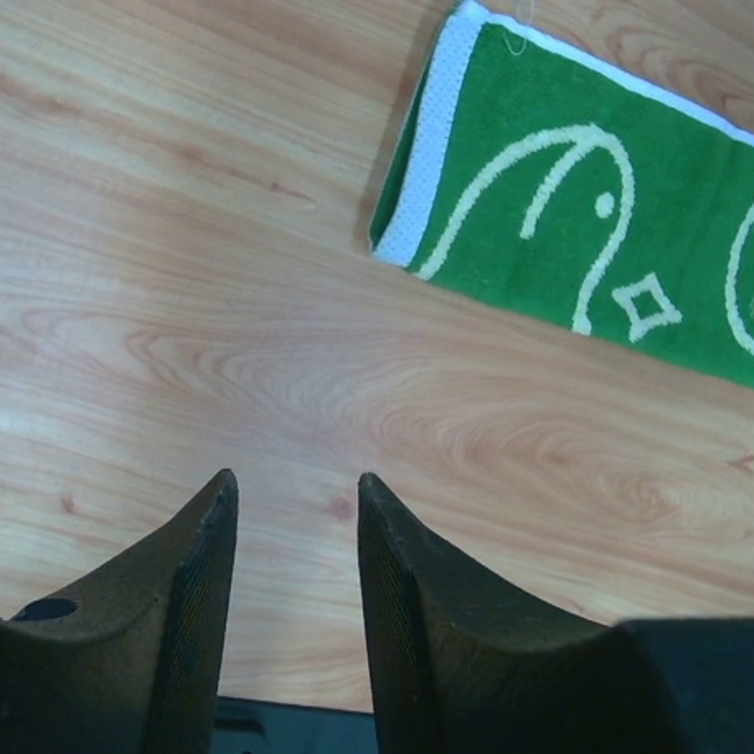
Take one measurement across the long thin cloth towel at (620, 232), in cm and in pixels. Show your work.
Real size ≈ 12.4 cm
Endpoints: (583, 334), (671, 95)
Size in pixels = √((671 - 583)² + (334 - 95)²) = 255 px
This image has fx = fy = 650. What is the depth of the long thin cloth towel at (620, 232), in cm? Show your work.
Depth = focal length × real size / size in pixels = 650 × 12.4 / 255 = 31.6 cm
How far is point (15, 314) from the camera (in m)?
0.263
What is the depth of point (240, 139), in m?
0.269
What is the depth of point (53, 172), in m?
0.253
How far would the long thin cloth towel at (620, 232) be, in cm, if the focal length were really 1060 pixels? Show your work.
Depth = focal length × real size / size in pixels = 1060 × 12.4 / 255 = 51.5 cm
